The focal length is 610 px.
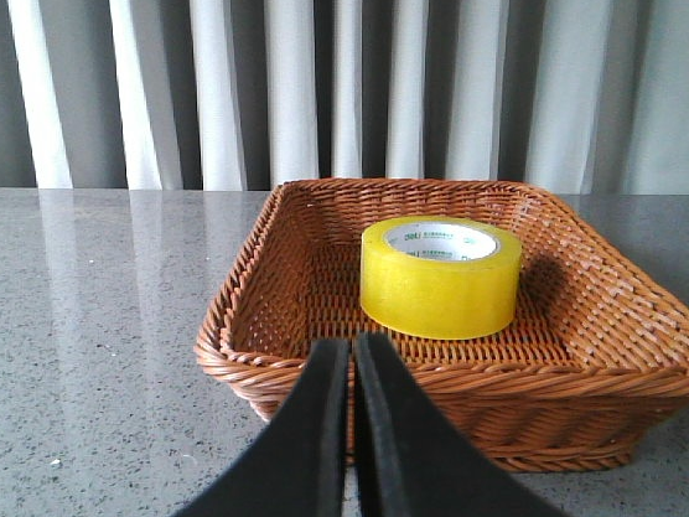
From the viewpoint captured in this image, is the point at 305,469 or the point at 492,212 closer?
the point at 305,469

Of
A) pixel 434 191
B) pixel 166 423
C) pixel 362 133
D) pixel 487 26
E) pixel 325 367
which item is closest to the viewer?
pixel 325 367

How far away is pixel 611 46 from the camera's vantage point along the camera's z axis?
0.722 metres

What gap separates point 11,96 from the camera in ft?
2.541

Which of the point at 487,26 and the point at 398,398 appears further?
the point at 487,26

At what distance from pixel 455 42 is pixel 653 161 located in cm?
30.6

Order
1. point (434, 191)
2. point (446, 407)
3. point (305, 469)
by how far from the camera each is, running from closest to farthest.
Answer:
point (305, 469) < point (446, 407) < point (434, 191)

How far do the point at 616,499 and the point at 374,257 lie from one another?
0.194 metres

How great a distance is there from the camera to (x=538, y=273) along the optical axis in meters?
0.466

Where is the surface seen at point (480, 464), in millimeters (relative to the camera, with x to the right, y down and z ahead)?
(16, 24, 71)

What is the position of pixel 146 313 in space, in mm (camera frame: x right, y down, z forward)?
(-146, 40, 458)

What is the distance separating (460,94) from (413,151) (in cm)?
9.1

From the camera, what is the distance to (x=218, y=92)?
0.738 metres

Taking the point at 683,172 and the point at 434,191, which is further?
the point at 683,172

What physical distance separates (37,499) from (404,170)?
575mm

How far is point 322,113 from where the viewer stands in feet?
2.522

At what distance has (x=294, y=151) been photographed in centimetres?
76.9

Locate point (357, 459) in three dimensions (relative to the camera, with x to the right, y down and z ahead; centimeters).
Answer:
(0.2, 3.5, 10.8)

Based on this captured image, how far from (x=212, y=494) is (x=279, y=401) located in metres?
0.199

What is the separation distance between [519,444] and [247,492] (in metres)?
0.250

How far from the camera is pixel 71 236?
0.614 metres

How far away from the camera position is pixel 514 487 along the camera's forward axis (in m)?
0.067

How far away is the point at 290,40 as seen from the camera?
71.8cm
